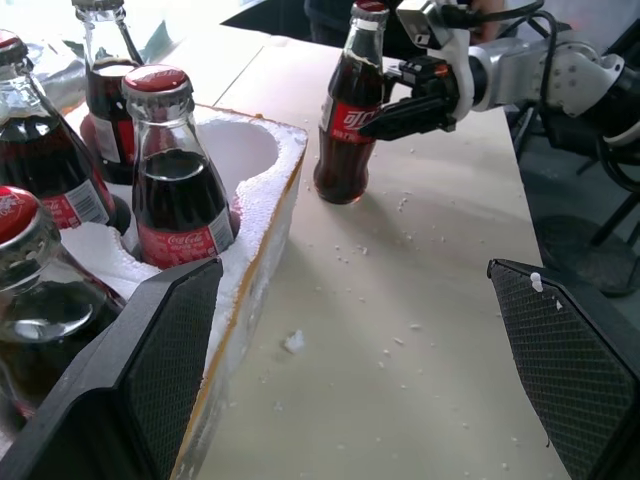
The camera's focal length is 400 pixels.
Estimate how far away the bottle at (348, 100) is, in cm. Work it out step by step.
Physical size ≈ 4.5 cm
Edge pixels: (327, 97), (379, 106)
Apparent size = √((379 - 327)² + (106 - 97)²) = 53 px
Distance from the camera = focal length · physical size / apparent size = 400 · 4.5 / 53 = 34.0 cm
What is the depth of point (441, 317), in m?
0.311
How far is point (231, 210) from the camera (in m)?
0.239
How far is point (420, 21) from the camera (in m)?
0.303
